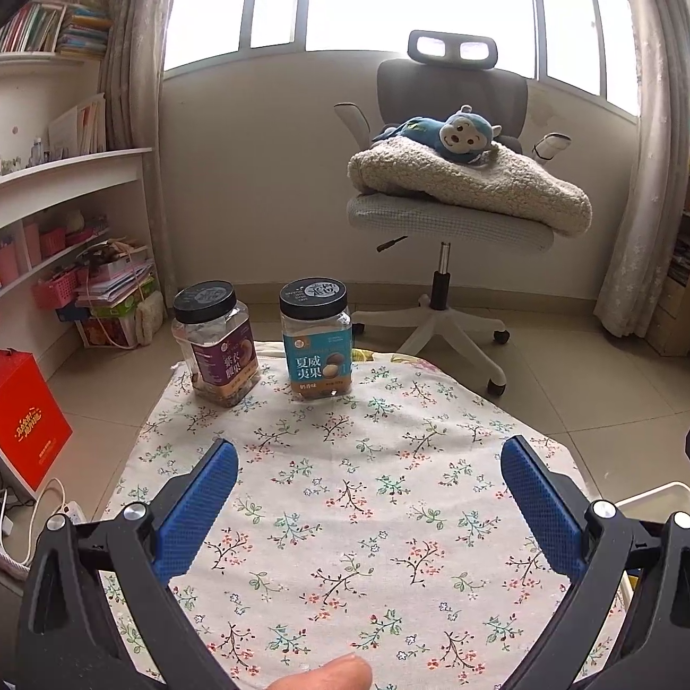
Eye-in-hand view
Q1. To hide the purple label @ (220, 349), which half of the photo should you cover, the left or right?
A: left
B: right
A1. A

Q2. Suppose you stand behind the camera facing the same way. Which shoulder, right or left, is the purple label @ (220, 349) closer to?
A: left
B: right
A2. A

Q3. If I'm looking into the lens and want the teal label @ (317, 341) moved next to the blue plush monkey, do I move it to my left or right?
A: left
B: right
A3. A

